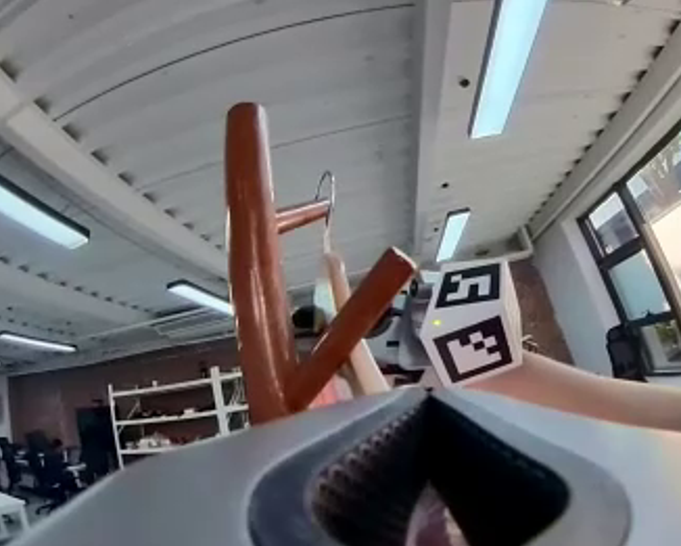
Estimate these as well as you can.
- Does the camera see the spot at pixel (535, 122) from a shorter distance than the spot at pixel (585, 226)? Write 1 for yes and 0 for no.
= 1
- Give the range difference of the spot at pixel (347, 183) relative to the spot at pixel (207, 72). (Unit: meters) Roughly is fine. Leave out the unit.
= 1.1
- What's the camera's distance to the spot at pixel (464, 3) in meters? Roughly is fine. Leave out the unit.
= 1.1
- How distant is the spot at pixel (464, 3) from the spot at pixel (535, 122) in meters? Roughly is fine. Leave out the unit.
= 1.3
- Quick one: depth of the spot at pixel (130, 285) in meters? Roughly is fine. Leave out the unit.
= 3.5
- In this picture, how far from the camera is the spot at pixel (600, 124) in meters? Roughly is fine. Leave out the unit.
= 2.0
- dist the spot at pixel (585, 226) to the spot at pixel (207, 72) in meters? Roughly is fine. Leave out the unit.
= 4.2
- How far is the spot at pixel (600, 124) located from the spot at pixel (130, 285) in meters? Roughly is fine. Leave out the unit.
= 5.1
